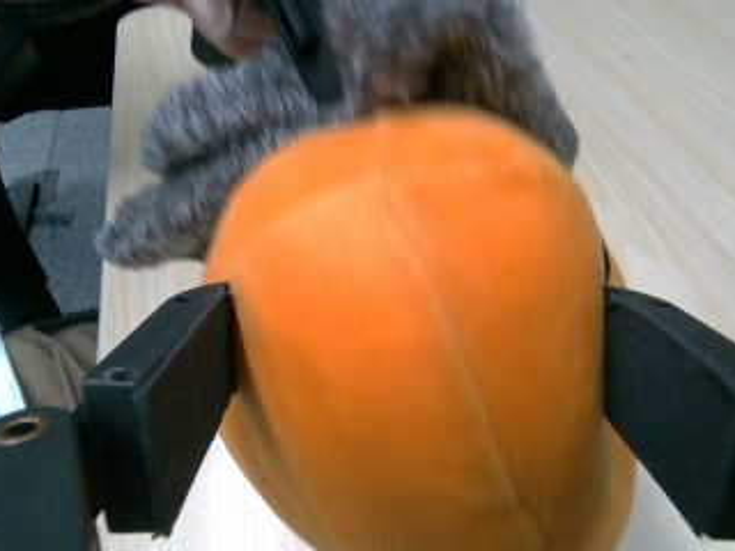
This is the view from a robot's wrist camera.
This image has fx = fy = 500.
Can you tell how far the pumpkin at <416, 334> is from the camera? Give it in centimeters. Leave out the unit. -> 7.5
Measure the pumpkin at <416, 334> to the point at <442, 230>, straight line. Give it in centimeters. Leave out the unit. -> 1.6
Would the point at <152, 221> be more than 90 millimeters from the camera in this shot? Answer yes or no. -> Yes.
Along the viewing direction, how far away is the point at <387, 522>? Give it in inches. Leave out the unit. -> 3.2
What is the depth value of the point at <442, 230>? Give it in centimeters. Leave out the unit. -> 7.7
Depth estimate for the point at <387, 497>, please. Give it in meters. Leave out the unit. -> 0.079
